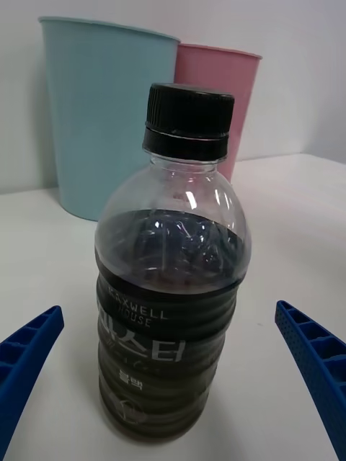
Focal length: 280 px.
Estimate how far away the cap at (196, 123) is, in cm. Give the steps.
Real span ≈ 2.9 cm
Edge pixels: (147, 117), (229, 128)
Apparent span = √((229 - 147)² + (128 - 117)²) = 83 px
Distance from the camera = focal length · real span / apparent span = 280 · 2.9 / 83 = 9.8 cm
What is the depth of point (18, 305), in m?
0.241
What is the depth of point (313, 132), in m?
0.877
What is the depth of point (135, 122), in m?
0.329
